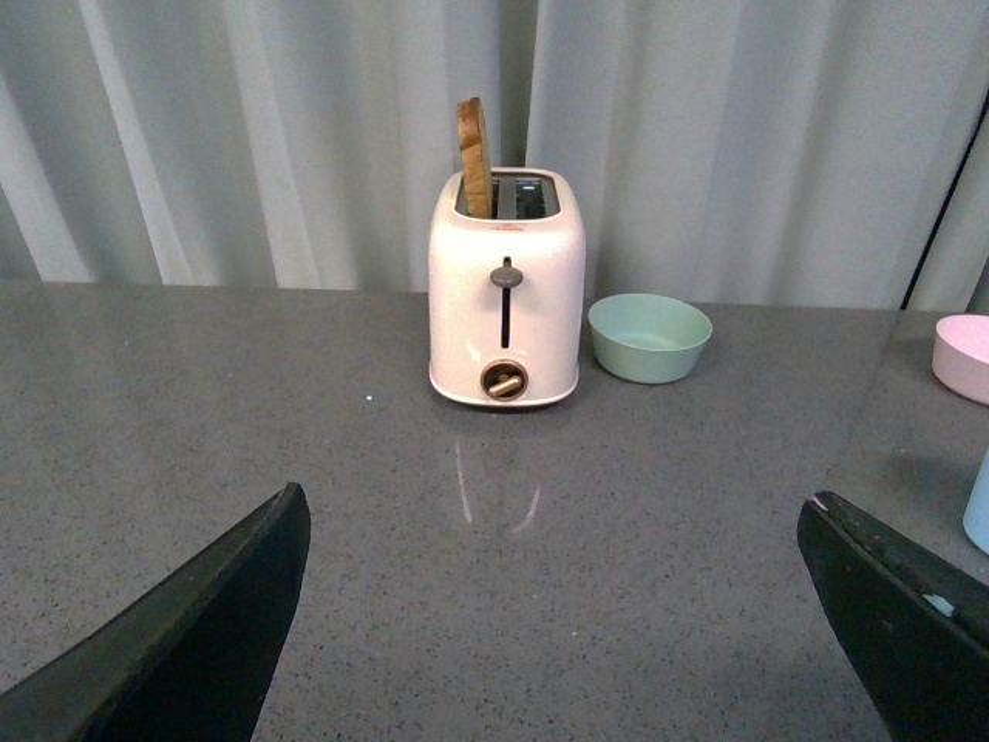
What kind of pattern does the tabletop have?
Fine speckles on dark grey
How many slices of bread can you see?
One slice
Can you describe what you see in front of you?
A glossy cream toaster with a slice of bread sticking out of the top stands on a speckled grey surface, with a pale green bowl beside it. A pink bowl and a light blue object are partly visible at the right edge, and pale curtains hang behind. My two dark gripper fingers reach in from the lower corners.
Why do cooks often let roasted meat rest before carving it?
Resting helps the meat hold on to its juices when it is cut.
how far till the fingertips are even with the glossy cream plastic toaster located at (506, 296)
Report lengths in inches. Return JSON.
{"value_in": 14.2}
